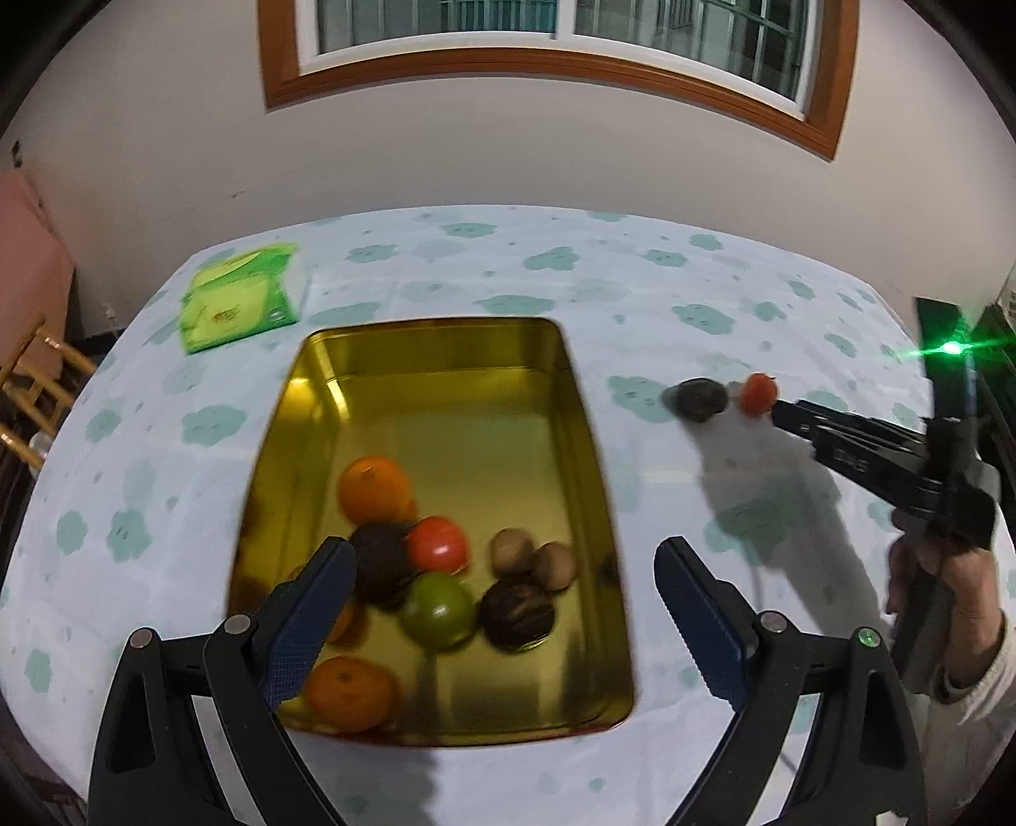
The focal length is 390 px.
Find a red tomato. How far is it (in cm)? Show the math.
Position in the image: (439, 546)
Edge pixels: (407, 544), (468, 544)
Apparent size = 468 - 407 = 61 px
Physical size ≈ 3.0 cm
Depth = focal length * physical size / apparent size = 390 * 3.0 / 61 = 19.2 cm
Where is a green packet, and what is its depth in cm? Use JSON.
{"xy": [248, 293], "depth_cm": 28.1}
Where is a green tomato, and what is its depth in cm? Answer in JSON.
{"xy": [439, 612], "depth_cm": 15.5}
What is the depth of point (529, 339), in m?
0.263
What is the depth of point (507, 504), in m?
0.224
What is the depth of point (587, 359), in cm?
30.0
